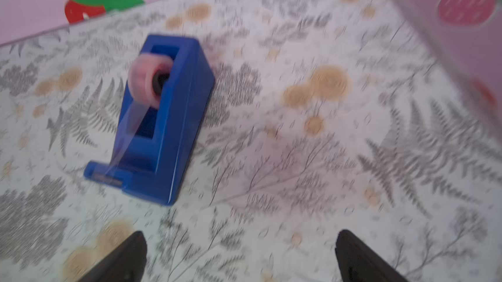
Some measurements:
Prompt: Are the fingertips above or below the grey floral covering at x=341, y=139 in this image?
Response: below

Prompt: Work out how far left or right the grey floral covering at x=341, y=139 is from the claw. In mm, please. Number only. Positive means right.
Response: +103

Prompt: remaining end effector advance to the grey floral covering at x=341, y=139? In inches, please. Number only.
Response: 4.7

